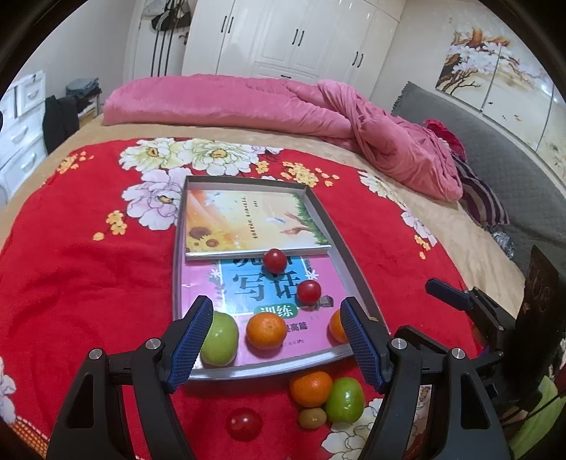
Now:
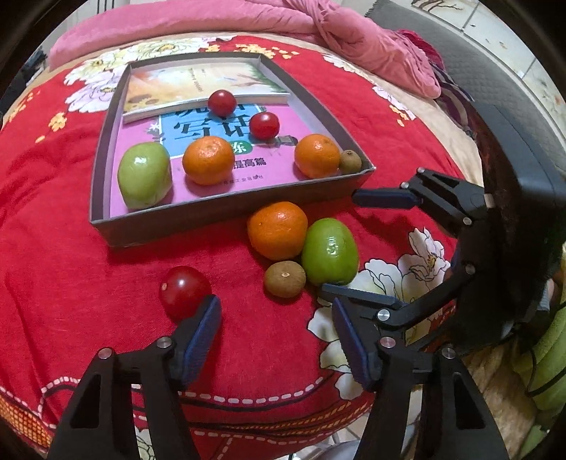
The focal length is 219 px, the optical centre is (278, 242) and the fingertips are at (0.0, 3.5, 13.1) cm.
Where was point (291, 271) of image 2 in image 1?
[318, 417]
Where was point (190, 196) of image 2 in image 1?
[250, 356]
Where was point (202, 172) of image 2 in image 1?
[262, 345]
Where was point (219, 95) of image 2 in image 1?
[273, 255]
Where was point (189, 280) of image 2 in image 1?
[250, 418]
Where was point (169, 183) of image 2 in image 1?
[236, 348]
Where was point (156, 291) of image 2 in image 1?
[221, 418]
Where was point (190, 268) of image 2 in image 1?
[250, 410]
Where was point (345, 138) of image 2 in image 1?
[371, 303]
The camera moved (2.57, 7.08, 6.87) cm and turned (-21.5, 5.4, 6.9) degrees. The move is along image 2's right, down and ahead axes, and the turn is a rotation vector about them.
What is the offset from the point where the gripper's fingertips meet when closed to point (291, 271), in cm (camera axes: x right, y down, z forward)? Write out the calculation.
In image 1: (318, 417)
Lens distortion: too large to triangulate
Depth ≈ 13.7 cm
Right of the camera = (x - centre x) × depth / focal length = (291 - 278) × 13.7 / 219 = 0.8 cm
Down from the camera = (y - centre y) × depth / focal length = (271 - 242) × 13.7 / 219 = 1.8 cm
Offset = (right, down, depth) - fingertips = (0.8, 1.8, 13.7) - (0.0, 3.5, 13.1) = (0.8, -1.7, 0.6) cm
Between the fingers? maybe
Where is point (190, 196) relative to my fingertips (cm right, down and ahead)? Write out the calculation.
In image 1: (250, 356)
Lens distortion: too large to triangulate
Depth ≈ 14.9 cm
Right of the camera ≈ -6.5 cm
Down from the camera ≈ -3.4 cm
Offset = (right, down, depth) - fingertips = (-6.5, -3.4, 14.9) - (0.0, 3.5, 13.1) = (-6.5, -6.9, 1.8) cm
Between the fingers? no
